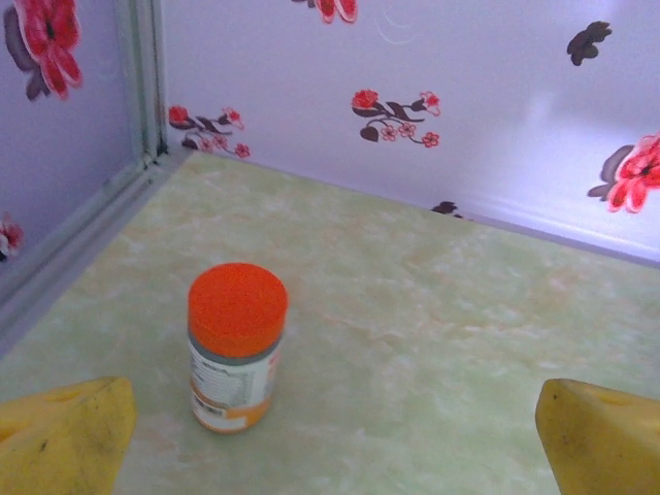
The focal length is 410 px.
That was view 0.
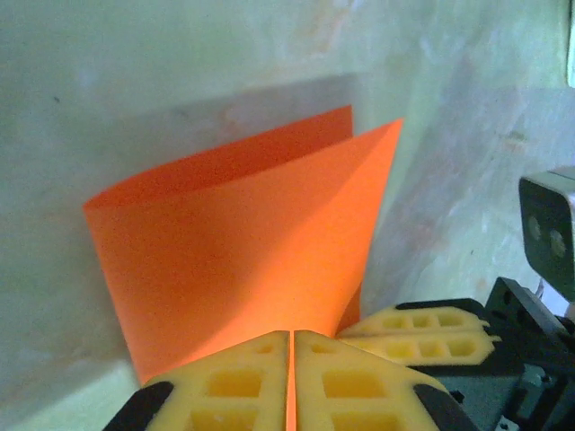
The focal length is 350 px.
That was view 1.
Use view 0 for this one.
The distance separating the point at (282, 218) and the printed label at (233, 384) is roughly twenty-five centimetres.
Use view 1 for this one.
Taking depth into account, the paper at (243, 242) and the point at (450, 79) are fourteen centimetres apart.
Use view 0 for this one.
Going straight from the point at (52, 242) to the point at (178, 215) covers twelve centimetres.
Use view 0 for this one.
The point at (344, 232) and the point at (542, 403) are thirty-six centimetres apart.
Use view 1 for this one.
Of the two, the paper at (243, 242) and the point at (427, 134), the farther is the point at (427, 134).
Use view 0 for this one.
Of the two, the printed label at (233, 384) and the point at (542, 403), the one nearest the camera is the point at (542, 403).
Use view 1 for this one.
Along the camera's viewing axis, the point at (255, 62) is ten centimetres out.
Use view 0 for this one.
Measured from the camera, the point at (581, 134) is forty-six centimetres away.
